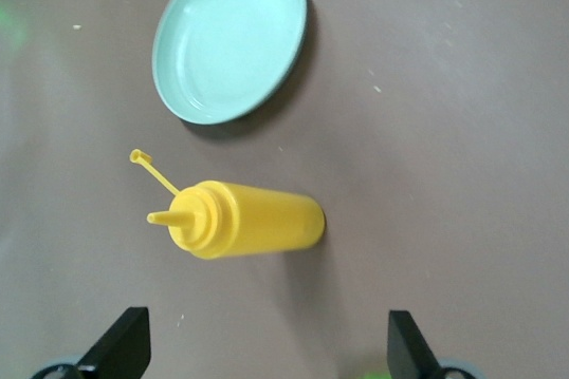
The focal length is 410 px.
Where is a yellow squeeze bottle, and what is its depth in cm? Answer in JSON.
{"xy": [216, 219], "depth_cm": 22.7}
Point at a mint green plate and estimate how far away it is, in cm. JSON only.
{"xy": [230, 34], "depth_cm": 45.2}
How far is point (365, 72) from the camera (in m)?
0.37
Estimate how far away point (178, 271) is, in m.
0.43
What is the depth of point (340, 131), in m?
0.37
